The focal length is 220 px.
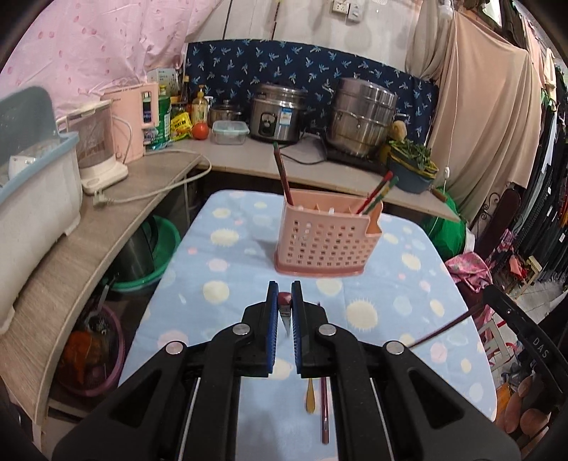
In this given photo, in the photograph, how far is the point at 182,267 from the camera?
0.369 m

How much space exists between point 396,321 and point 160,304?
1.350ft

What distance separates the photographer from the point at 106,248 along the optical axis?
27.9 cm

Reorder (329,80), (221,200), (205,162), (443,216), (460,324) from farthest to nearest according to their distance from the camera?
1. (329,80)
2. (443,216)
3. (205,162)
4. (221,200)
5. (460,324)

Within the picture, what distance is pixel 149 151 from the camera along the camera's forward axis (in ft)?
2.039

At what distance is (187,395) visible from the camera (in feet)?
0.166

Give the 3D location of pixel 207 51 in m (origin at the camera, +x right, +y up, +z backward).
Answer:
(-0.421, 0.969, -0.831)

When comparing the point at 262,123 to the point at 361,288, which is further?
the point at 262,123

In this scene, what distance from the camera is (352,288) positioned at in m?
0.392

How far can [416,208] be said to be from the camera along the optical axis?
70.8 centimetres

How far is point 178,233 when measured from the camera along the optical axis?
667 millimetres

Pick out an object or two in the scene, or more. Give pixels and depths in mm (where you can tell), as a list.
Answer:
- pink perforated utensil holder (324, 237): 352 mm
- pink kettle (131, 120)
- gold spoon (310, 396): 228 mm
- dark red chopstick (284, 298)
- light blue spotted cloth (227, 283): 362 mm
- wooden counter (106, 227): 314 mm

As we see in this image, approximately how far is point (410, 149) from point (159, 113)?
948mm

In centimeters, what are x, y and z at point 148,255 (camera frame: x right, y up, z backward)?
(-43.0, -7.9, -58.9)

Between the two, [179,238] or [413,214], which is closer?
[179,238]

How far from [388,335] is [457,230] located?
0.907 metres

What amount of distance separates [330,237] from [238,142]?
0.646 m

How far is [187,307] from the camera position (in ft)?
1.012
